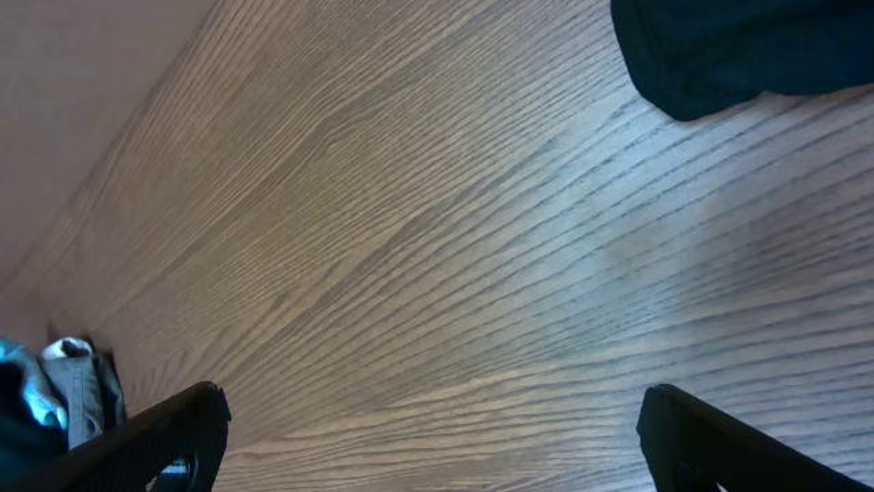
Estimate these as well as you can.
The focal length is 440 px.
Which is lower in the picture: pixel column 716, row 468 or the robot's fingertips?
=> Pixel column 716, row 468
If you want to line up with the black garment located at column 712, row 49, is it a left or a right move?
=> right
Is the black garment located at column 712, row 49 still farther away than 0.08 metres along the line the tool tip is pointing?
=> Yes
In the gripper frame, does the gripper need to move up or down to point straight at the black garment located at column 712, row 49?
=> Up
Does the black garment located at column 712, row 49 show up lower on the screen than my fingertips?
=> No
